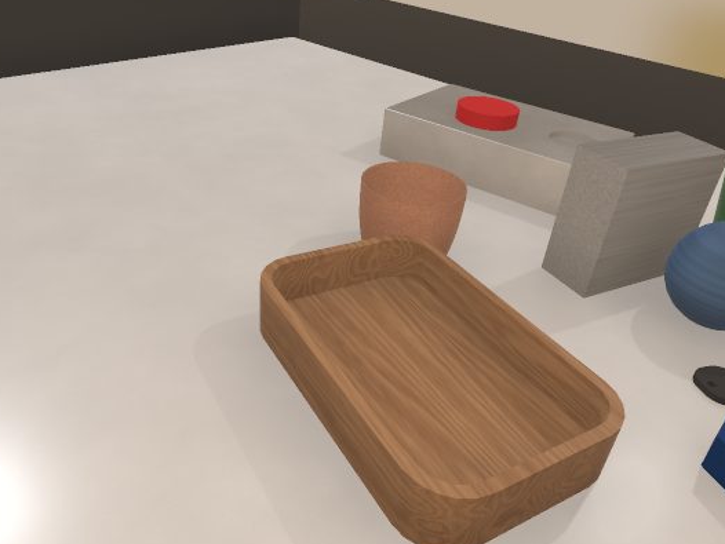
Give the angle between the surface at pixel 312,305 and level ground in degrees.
0 deg
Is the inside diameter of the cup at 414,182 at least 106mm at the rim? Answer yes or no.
No
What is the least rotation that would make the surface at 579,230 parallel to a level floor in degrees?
90 deg
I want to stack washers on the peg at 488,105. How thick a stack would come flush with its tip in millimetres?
11mm
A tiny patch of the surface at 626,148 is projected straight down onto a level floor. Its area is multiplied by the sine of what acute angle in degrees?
90 deg
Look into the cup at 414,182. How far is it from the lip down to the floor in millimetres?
40mm
